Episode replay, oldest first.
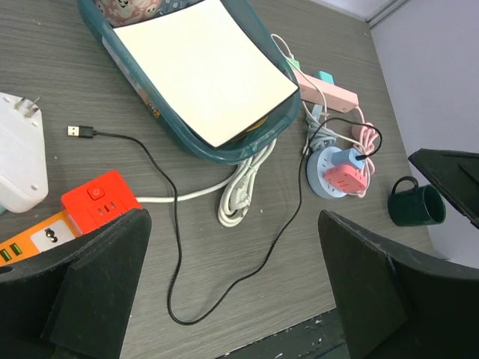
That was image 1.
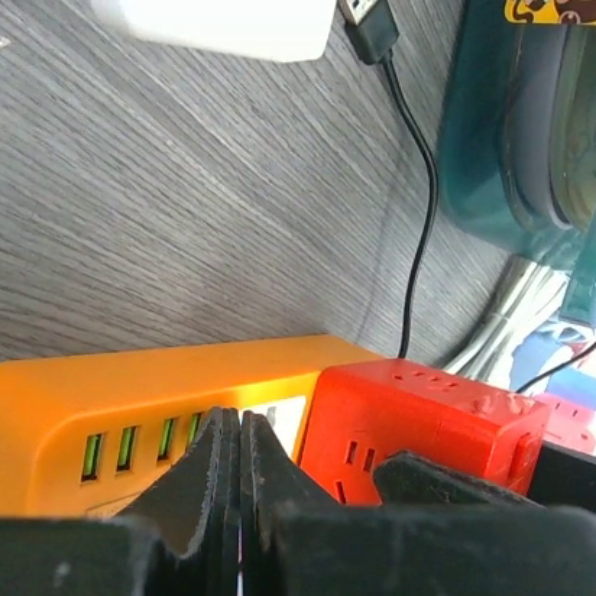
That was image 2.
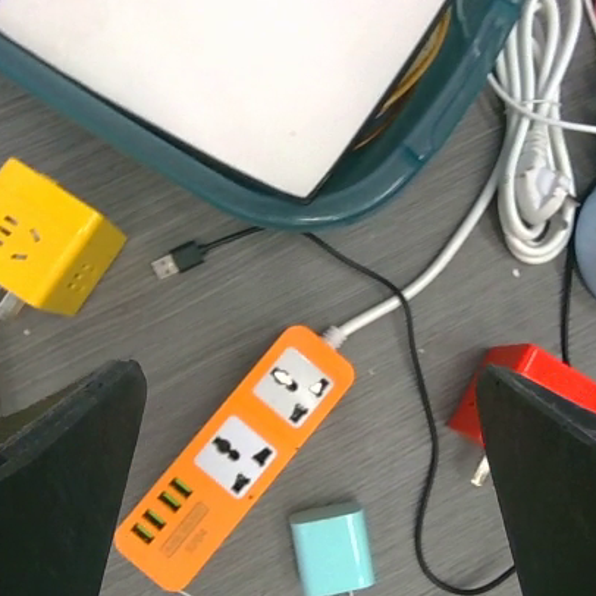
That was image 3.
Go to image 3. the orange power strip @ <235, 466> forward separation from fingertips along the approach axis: 5.3 centimeters
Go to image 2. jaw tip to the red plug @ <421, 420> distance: 5.5 centimeters
